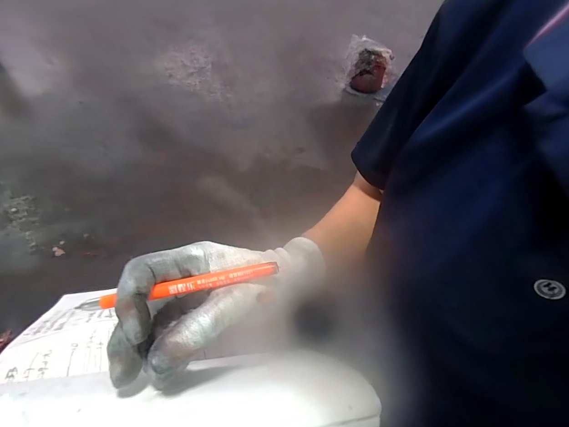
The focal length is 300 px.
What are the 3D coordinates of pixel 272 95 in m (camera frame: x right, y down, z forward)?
(-0.061, -0.595, 1.527)

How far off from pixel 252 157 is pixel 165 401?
1083 millimetres

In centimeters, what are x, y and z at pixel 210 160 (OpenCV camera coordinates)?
(-29.2, -20.8, 118.4)

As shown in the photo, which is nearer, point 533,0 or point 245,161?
point 533,0

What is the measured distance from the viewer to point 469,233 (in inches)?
7.18

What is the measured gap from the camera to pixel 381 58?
4.495ft

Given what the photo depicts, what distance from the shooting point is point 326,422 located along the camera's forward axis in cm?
19.7

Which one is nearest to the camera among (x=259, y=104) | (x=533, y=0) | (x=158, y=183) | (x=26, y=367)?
(x=533, y=0)

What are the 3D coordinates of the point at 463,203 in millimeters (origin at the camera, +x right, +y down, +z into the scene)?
(113, -6, 190)

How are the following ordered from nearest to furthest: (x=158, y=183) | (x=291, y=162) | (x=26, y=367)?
(x=26, y=367) → (x=158, y=183) → (x=291, y=162)

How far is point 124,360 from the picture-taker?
0.18 metres

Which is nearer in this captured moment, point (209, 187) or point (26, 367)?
point (26, 367)

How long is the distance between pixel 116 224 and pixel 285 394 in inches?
34.26

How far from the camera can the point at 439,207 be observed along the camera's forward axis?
8.18 inches

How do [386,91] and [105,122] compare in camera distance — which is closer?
[105,122]

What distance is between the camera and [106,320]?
1.097 ft

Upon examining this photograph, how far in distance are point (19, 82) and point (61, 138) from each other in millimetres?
706

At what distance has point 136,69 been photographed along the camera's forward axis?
1.52 meters

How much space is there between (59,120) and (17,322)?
0.79 m

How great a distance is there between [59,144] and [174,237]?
710mm

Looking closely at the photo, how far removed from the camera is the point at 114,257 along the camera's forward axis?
0.88 meters

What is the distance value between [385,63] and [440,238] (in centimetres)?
143.8

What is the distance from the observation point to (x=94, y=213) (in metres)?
0.95
